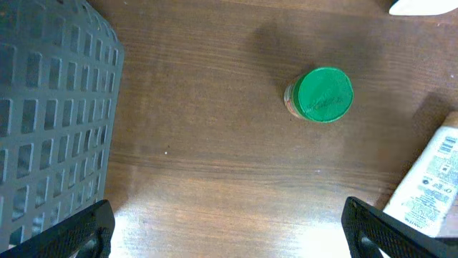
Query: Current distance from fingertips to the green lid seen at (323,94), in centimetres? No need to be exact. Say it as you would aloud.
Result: twenty-three centimetres
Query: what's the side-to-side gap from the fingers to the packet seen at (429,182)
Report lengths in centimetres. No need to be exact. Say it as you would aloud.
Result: twenty-nine centimetres right
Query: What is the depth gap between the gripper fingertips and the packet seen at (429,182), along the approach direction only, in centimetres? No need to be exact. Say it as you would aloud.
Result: twenty centimetres
